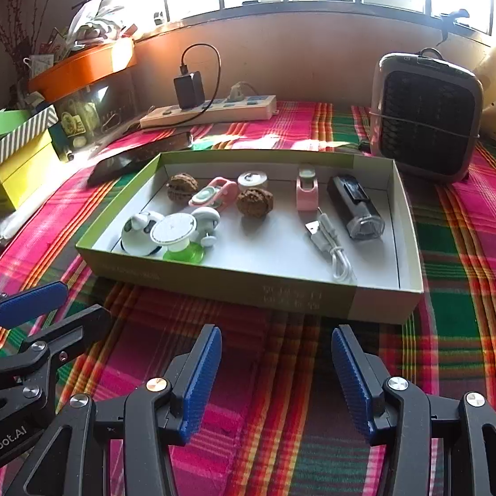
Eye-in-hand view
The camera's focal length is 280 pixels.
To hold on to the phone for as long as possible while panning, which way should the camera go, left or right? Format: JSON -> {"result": "left"}
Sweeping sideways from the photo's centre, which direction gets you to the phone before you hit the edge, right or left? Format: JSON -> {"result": "left"}
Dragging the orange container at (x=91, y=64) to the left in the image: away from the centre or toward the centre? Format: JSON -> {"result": "away from the centre"}
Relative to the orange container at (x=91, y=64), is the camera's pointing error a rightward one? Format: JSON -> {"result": "yes"}
